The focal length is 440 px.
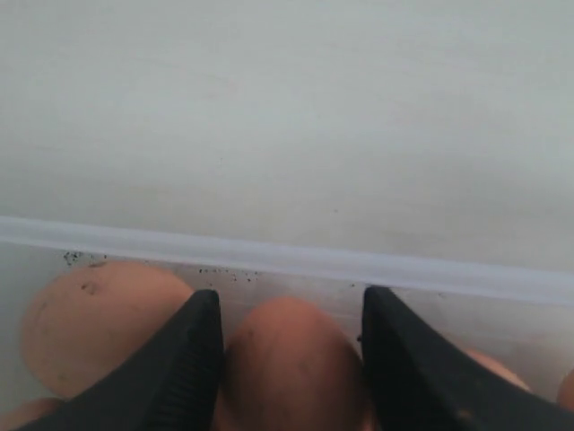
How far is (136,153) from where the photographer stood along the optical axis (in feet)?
0.57

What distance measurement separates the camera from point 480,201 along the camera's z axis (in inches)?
6.18

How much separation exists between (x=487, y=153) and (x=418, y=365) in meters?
0.10

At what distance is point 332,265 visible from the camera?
15.9 centimetres

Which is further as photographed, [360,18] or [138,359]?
[360,18]

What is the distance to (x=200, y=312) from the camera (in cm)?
10.1

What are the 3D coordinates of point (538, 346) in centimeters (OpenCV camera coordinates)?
(8.5, 5.0, 15.0)

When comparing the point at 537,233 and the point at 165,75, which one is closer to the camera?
the point at 537,233

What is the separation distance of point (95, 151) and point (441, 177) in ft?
0.43

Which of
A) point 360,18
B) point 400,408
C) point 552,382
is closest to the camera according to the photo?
point 400,408

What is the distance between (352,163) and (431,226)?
3.6 centimetres

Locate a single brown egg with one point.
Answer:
[292, 360]

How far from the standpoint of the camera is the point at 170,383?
77 mm

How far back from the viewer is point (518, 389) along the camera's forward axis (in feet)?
0.23

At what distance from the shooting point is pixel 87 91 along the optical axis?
17.9 centimetres

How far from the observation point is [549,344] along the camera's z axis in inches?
5.90

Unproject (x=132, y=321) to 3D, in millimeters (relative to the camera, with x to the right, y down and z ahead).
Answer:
(-42, 34, 121)
